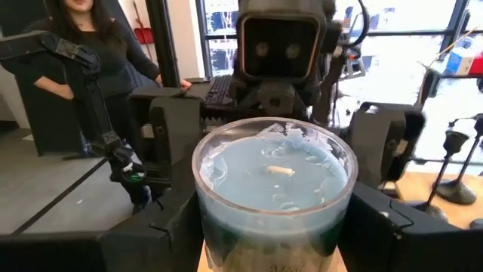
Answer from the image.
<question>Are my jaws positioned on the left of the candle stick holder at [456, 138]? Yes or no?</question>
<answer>Yes</answer>
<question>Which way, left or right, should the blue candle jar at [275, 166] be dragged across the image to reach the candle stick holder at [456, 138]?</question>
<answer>Right</answer>
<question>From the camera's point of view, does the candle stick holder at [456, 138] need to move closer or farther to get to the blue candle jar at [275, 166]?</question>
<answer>Closer</answer>
